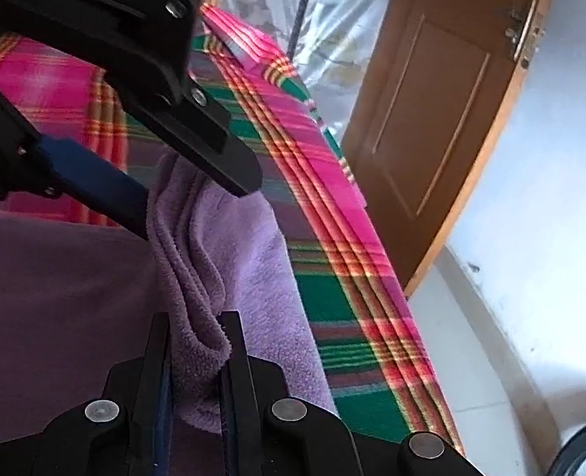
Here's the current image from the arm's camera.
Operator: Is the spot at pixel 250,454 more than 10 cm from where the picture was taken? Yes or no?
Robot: no
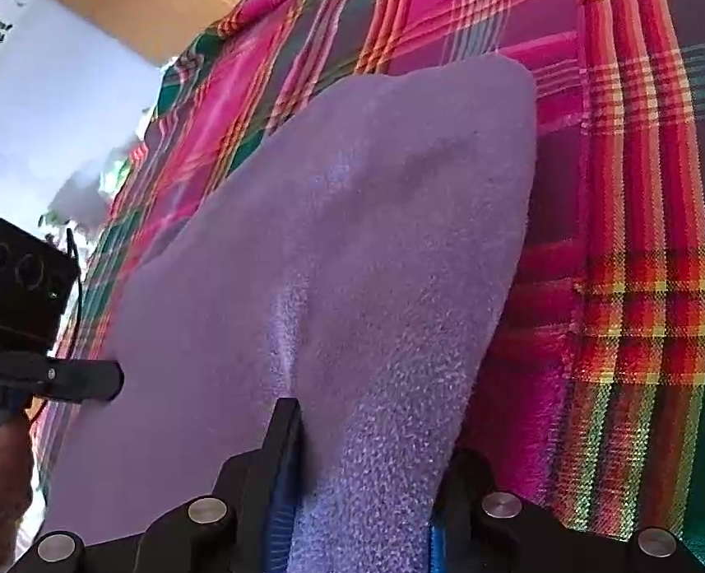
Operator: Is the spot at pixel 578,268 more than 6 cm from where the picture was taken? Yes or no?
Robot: yes
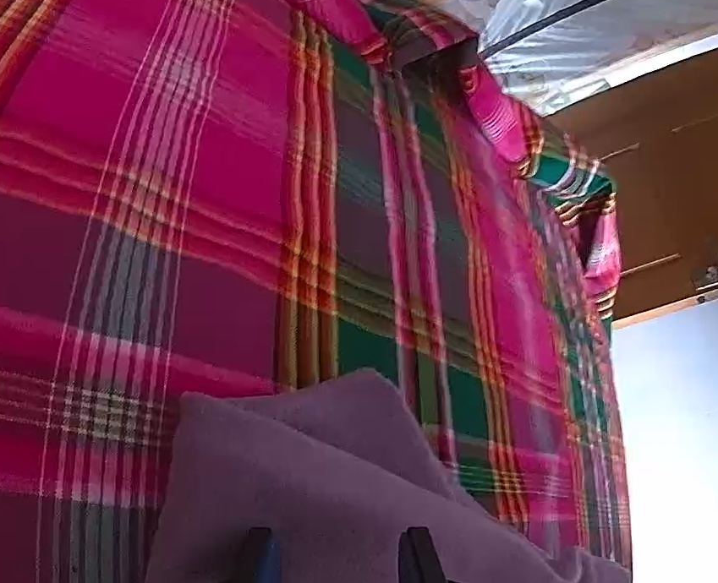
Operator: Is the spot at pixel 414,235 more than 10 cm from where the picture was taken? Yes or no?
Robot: yes
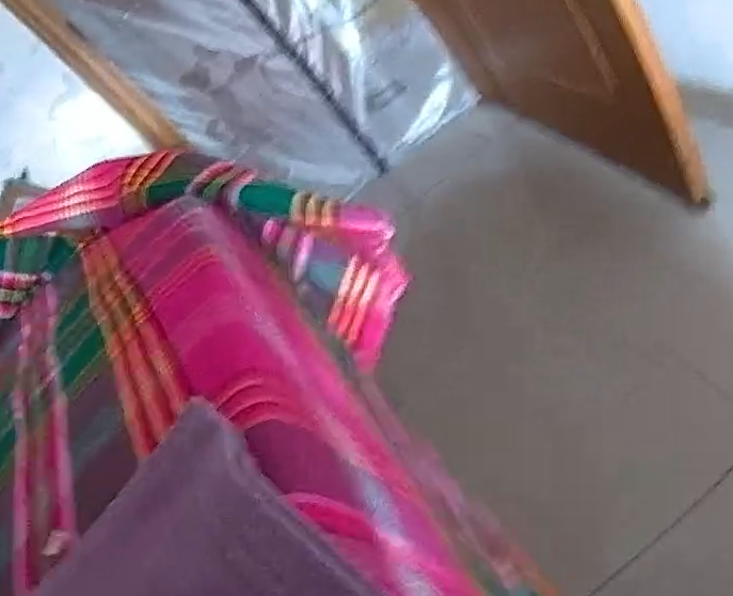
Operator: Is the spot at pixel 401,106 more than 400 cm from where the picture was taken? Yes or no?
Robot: no
